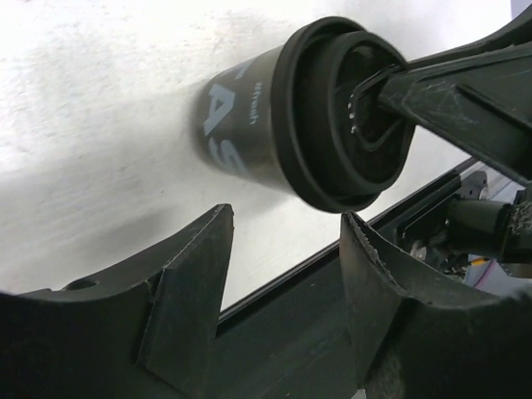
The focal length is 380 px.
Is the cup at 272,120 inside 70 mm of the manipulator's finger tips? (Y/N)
Y

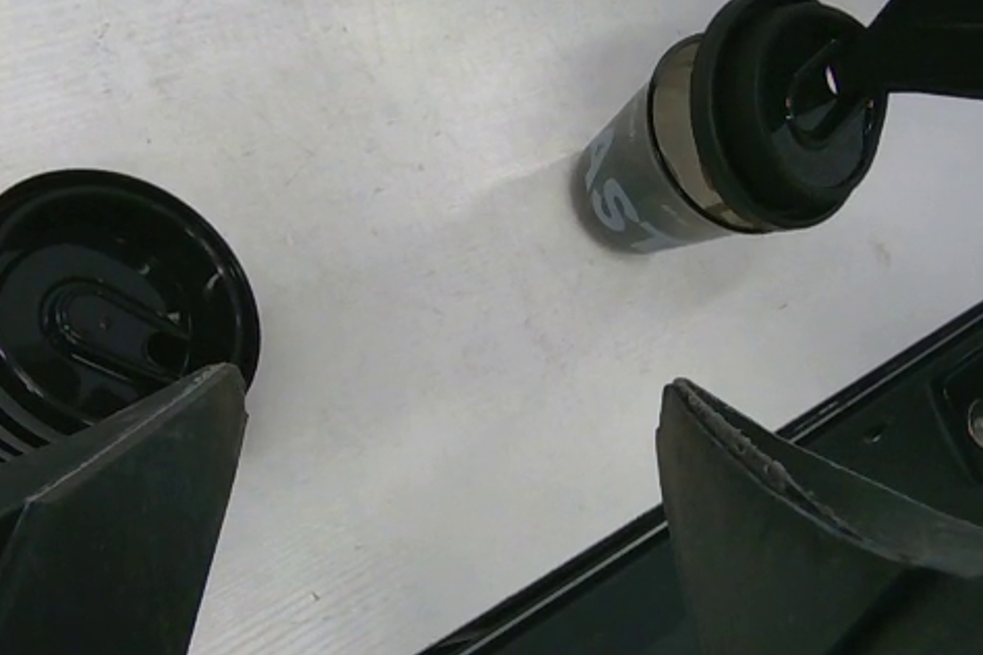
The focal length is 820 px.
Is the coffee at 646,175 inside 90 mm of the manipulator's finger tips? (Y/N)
N

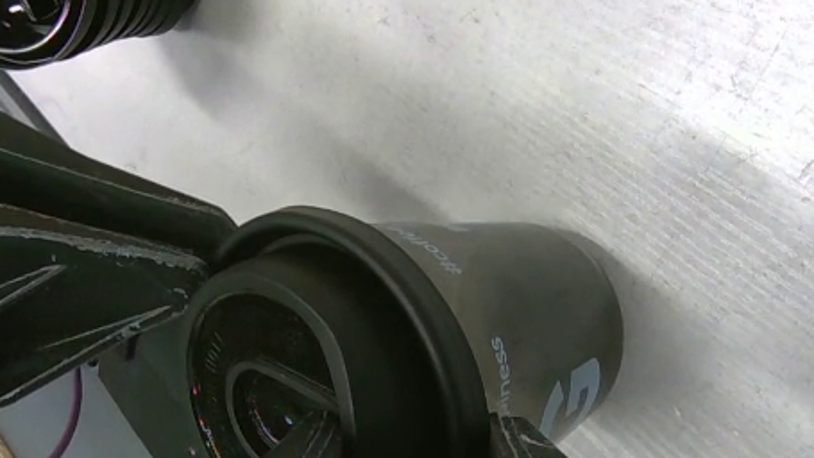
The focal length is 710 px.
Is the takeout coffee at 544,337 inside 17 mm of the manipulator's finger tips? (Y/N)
N

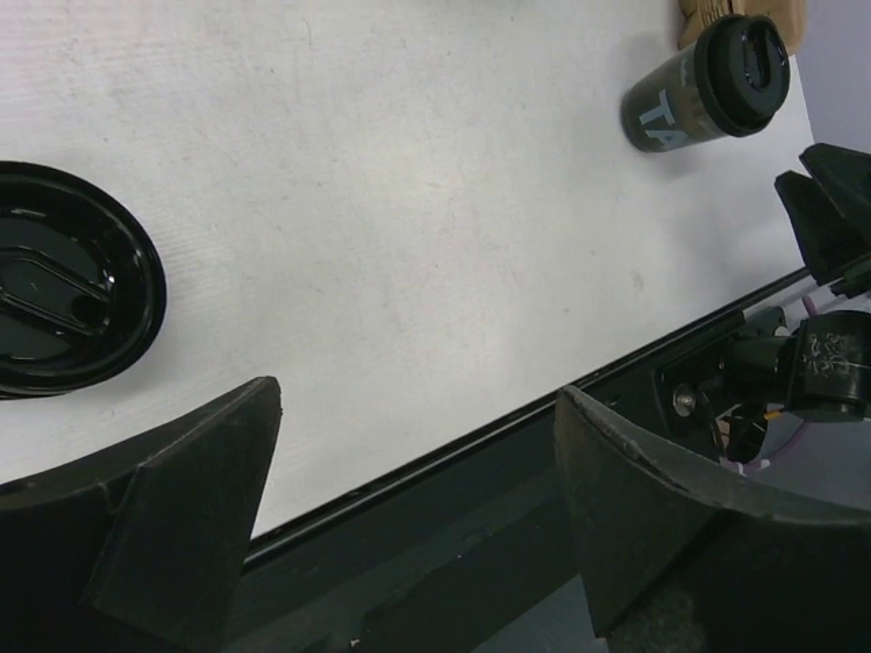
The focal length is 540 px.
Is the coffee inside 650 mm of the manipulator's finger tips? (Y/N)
Y

